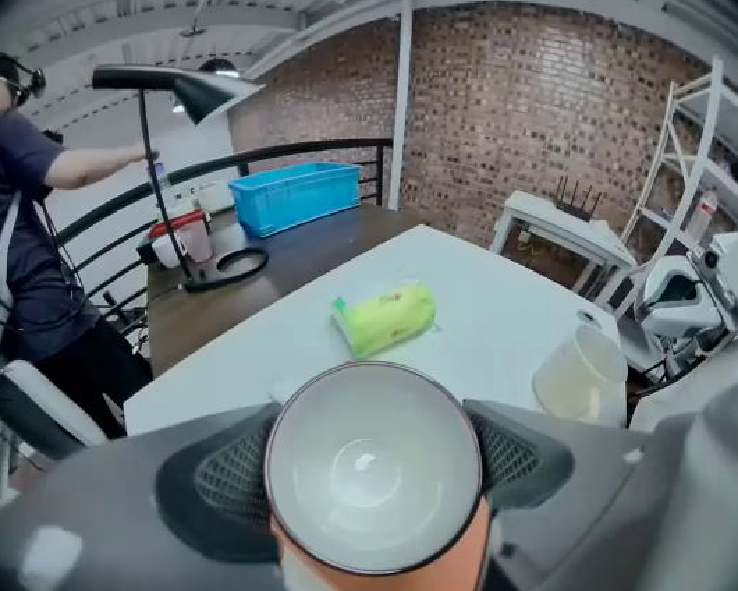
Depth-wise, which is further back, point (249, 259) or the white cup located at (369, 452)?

Point (249, 259).

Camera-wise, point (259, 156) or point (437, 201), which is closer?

Point (259, 156).

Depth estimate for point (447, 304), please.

14.3 inches.

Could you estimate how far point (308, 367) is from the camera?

10.5 inches.

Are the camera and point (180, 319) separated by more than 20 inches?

No.

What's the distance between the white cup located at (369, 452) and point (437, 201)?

93.9 inches.

